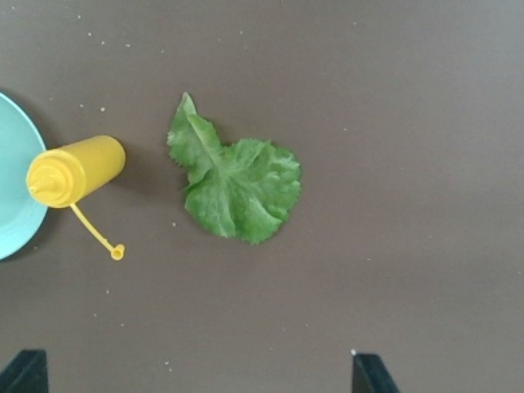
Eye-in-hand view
Q: If motion from the yellow squeeze bottle at x=67, y=173's position to the green lettuce leaf at x=243, y=191's position continued one more equal step, would it end up to the right or left of the green lettuce leaf at x=243, y=191?
A: Right.
Q: To close the horizontal gap between the yellow squeeze bottle at x=67, y=173 and the gripper by moving only the gripper, should it be shifted left or right?
A: Left.
